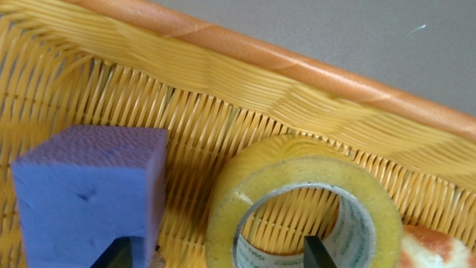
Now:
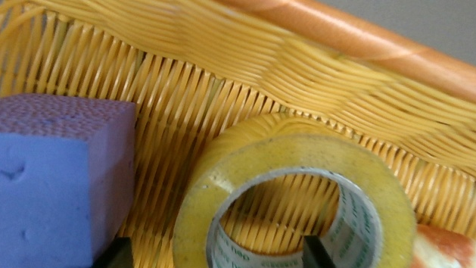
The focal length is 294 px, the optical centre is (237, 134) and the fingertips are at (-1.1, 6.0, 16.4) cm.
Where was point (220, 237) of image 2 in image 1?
[239, 240]
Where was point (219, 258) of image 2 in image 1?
[241, 258]
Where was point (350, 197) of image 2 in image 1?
[348, 204]
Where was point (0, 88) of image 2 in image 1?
[54, 121]
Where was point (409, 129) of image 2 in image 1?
[395, 147]
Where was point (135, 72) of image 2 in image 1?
[166, 104]
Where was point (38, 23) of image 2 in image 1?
[87, 67]
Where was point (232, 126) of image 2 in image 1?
[248, 147]
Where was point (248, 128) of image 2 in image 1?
[262, 149]
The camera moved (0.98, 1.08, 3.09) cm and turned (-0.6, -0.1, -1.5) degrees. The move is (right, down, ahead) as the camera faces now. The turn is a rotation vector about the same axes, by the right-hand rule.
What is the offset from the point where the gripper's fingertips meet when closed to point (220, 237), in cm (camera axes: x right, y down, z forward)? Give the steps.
Match in image 1: (239, 240)
Lens distortion: small
Without the rotation = (239, 240) rotated by (0.6, 0.1, 1.5) degrees = (237, 237)
Shift in x = 237 - 220 = 17 px
Pixels from centre = 237 - 237 = 0 px
Depth = (focal length * move right - pixels from centre * move ahead) / shift = (294 * 0.98 - 0 * 3.09) / 17 = (288.12 - 0) / 17 = 288.12 / 17 = 16.9 cm
Right of the camera = (x - centre x) * depth / focal length = (220 - 237) * 16.9 / 294 = -1.0 cm
Down from the camera = (y - centre y) * depth / focal length = (237 - 134) * 16.9 / 294 = 5.9 cm
Offset = (right, down, depth) - fingertips = (-1.0, 5.9, 16.9) - (-1.1, 6.0, 16.4) = (0.1, -0.1, 0.5) cm
Is that point where the fingertips would close? maybe
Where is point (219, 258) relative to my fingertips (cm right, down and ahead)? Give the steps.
Match in image 1: (241, 258)
Lens distortion: small
Without the rotation = (241, 258) rotated by (0.6, 0.1, 1.5) degrees = (238, 254)
Shift in x = 238 - 219 = 19 px
Pixels from centre = 238 - 237 = 1 px
Depth = (focal length * move right - pixels from centre * move ahead) / shift = (294 * 0.98 - 1 * 3.09) / 19 = (288.12 - 3.09) / 19 = 285.03 / 19 = 15.0 cm
Right of the camera = (x - centre x) * depth / focal length = (219 - 237) * 15.0 / 294 = -0.9 cm
Down from the camera = (y - centre y) * depth / focal length = (258 - 134) * 15.0 / 294 = 6.3 cm
Offset = (right, down, depth) - fingertips = (-0.9, 6.3, 15.0) - (-1.1, 6.0, 16.4) = (0.2, 0.3, -1.4) cm
Is that point where the fingertips would close? yes
